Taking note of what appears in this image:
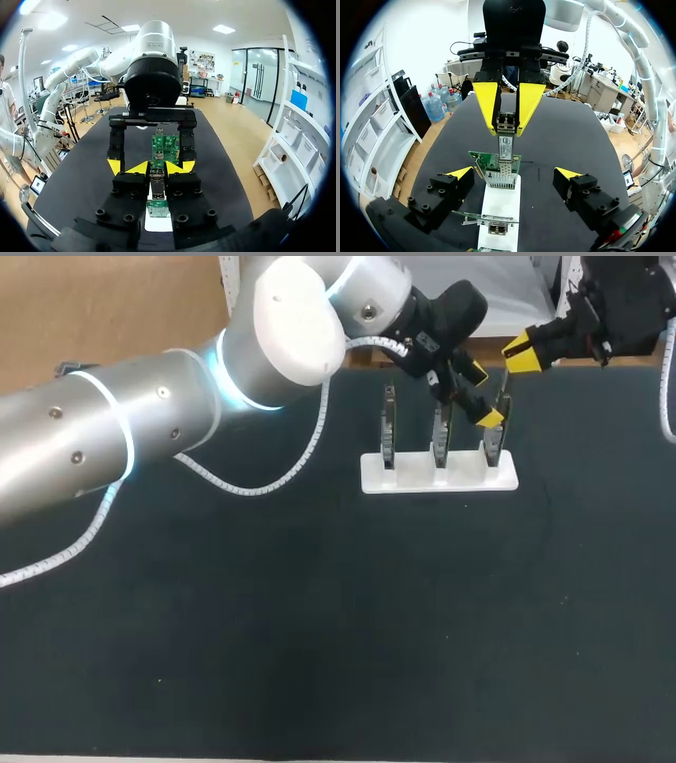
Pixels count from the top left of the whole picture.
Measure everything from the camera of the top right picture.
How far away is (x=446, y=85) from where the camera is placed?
5.520ft

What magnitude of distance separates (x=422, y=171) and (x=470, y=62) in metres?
3.120

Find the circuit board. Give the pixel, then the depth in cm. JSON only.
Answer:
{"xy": [491, 157], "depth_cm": 13.5}

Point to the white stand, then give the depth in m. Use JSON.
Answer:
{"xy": [497, 207], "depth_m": 0.190}

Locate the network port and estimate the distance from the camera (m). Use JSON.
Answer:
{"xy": [500, 178], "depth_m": 0.174}

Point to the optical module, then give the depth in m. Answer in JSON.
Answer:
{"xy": [507, 123], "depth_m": 0.085}

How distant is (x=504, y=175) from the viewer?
16.0 cm

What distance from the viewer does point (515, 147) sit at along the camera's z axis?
0.318 meters

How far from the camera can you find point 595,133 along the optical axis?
1.210 feet

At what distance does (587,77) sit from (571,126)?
1973 mm

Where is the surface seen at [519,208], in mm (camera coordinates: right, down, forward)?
(13, 173, 192)

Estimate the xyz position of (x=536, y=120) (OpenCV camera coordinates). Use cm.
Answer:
(8.5, -2.9, 40.7)

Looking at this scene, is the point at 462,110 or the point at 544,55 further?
the point at 462,110

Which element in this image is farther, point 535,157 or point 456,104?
point 456,104

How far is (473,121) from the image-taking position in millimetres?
396

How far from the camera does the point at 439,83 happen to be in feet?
5.569

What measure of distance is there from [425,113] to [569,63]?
7.864ft

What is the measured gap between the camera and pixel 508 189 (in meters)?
0.223

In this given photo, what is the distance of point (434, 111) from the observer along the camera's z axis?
1.377m

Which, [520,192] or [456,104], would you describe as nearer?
[520,192]

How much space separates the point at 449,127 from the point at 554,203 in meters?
0.416
